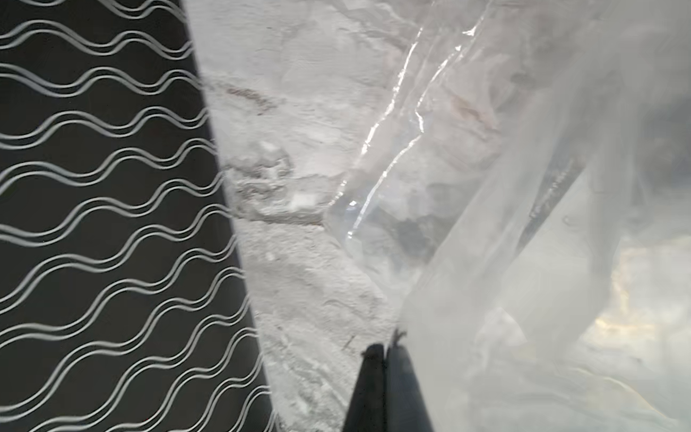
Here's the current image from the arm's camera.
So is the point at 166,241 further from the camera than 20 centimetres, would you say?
yes
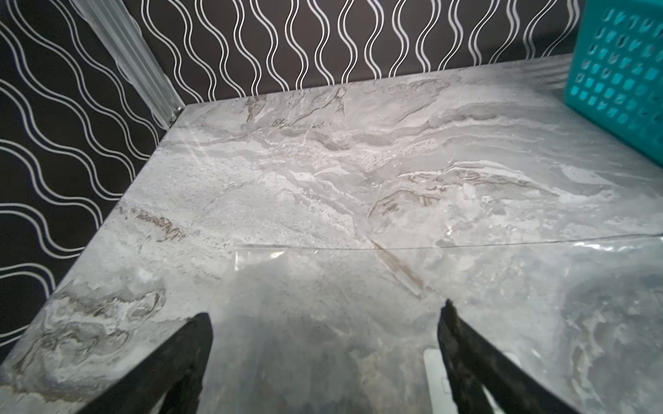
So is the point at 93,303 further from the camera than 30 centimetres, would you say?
no
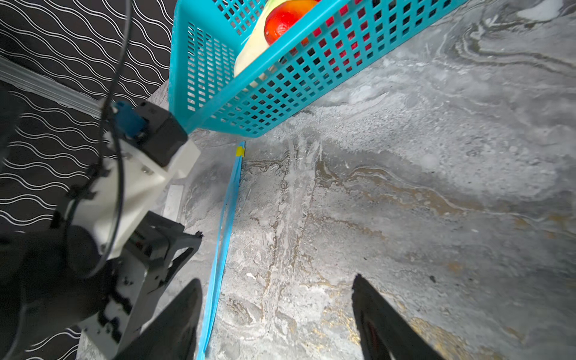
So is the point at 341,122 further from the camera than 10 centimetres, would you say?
yes
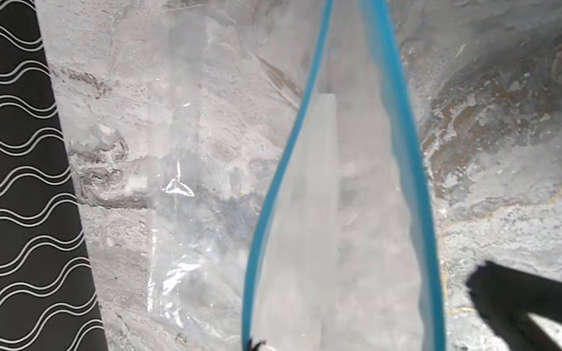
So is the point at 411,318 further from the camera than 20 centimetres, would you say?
yes
